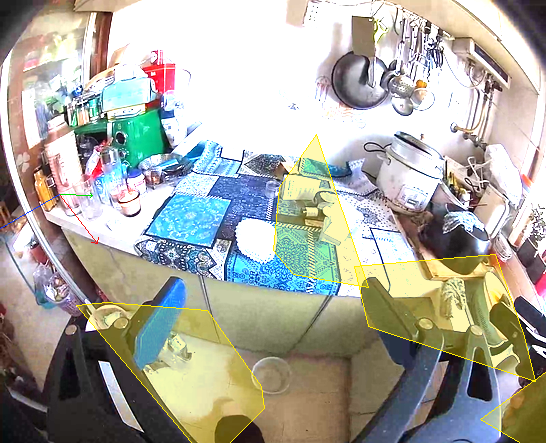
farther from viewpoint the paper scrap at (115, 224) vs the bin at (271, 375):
The bin.
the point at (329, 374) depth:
82.9 cm.
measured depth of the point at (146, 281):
57.0 cm.
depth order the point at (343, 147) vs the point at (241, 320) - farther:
The point at (343, 147).
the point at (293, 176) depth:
64.0 cm.
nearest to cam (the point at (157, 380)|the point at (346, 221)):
The point at (346, 221).
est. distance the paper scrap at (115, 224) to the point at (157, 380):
84.5 cm.
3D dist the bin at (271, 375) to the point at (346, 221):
78.0 cm.
